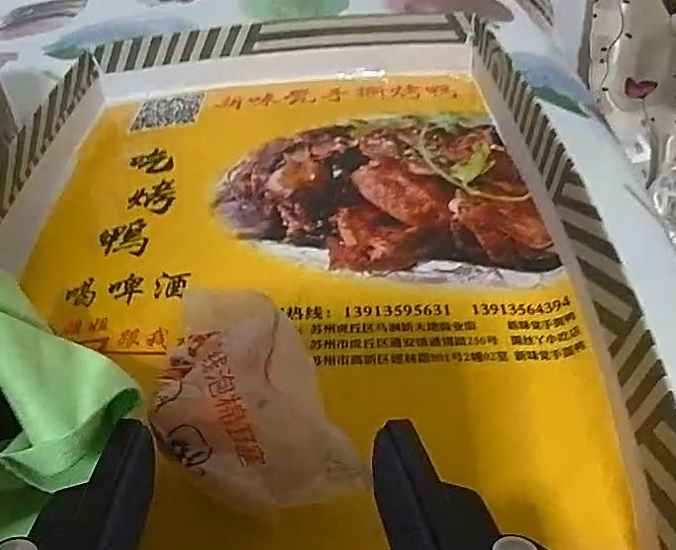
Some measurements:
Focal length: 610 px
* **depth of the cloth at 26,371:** 113 mm
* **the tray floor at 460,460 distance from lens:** 163 mm
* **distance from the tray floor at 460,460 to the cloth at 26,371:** 116 mm
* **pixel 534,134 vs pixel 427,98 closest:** Pixel 534,134
